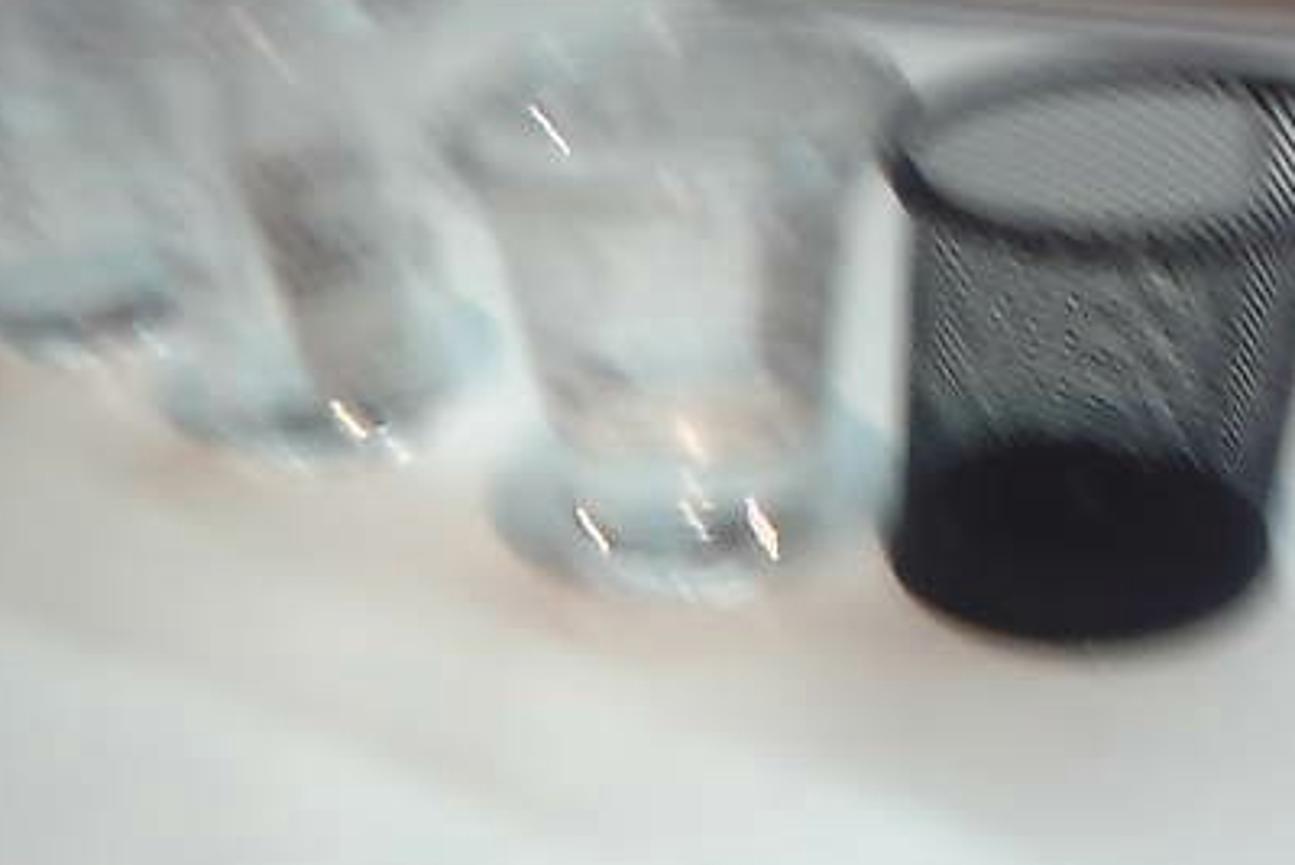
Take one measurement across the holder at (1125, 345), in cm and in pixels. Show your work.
Actual size ≈ 12.4 cm
Edges: (1134, 52), (1144, 639)
Size in pixels = √((1144 − 1134)² + (639 − 52)²) = 587 px
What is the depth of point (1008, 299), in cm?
26.9
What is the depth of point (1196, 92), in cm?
30.4
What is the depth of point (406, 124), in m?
0.357
